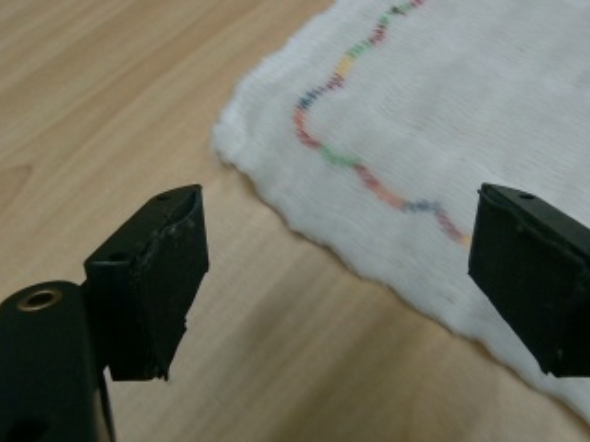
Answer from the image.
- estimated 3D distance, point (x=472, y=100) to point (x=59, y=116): 163 mm
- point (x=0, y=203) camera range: 147 mm
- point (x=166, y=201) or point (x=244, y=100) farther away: Point (x=244, y=100)
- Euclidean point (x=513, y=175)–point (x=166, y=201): 115 mm
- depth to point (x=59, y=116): 162 mm
